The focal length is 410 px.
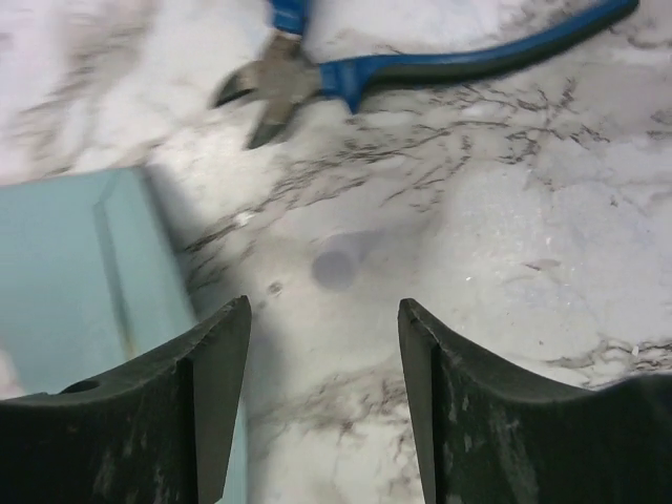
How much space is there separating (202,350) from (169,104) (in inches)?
5.16

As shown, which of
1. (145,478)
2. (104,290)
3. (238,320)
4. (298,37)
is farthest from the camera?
(104,290)

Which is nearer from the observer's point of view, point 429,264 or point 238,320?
point 238,320

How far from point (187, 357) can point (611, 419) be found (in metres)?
0.08

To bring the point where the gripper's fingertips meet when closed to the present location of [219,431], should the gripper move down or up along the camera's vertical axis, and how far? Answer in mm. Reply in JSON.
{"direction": "down", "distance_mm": 28}

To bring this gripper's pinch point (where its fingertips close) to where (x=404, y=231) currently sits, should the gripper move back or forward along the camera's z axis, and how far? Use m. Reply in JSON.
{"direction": "forward", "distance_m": 0.036}

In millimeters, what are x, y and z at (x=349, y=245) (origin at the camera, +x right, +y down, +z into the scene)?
(5, -5, 191)

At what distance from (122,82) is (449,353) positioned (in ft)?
0.59

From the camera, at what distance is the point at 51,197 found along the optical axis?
20.4cm

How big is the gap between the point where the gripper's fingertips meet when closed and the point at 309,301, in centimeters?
5.4

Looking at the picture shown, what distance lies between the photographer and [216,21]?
169mm

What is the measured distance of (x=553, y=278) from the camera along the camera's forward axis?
182 mm

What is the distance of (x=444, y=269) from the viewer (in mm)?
188

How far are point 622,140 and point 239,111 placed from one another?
15.8cm

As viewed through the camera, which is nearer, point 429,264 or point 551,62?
point 551,62

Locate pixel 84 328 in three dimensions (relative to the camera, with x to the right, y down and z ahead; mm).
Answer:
(-139, 40, 223)

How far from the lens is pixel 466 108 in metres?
0.17

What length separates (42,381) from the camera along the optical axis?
24.1cm

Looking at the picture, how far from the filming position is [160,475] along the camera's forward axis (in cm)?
7.5

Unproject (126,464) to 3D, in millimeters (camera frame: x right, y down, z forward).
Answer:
(-33, 33, 63)

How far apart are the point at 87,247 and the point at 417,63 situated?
18.1 cm

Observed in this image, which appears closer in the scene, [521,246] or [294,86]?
[294,86]

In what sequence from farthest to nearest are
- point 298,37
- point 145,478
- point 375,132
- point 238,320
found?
point 375,132, point 298,37, point 238,320, point 145,478

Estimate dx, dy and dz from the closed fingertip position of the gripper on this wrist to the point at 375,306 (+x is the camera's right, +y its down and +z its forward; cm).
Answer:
(2.3, 0.5, 4.9)

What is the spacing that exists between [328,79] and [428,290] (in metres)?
0.10

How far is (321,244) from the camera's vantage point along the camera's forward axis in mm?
193

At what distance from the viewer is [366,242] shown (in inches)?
7.45
